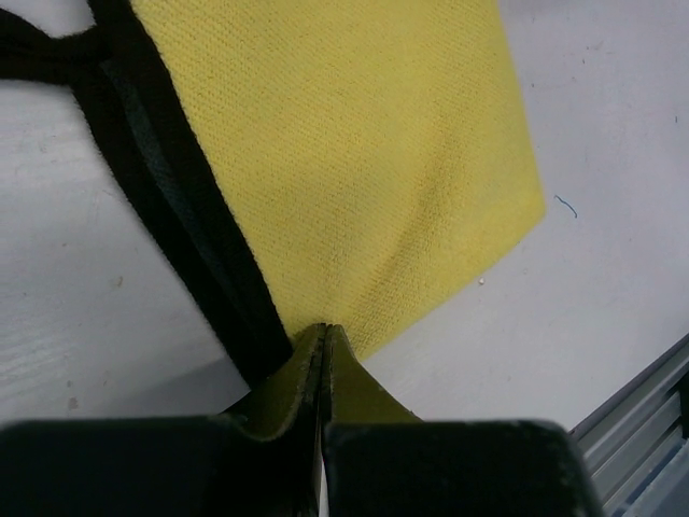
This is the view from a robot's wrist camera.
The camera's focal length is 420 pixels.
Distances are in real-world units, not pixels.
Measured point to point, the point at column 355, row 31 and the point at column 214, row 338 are 11 centimeters apart.
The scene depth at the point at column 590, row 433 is 26 centimeters.
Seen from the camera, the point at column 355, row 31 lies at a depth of 14 centimeters.
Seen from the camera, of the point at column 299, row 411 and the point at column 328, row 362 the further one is the point at column 328, row 362.
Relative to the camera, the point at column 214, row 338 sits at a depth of 14 centimeters.
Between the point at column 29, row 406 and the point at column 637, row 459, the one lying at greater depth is the point at column 637, row 459.
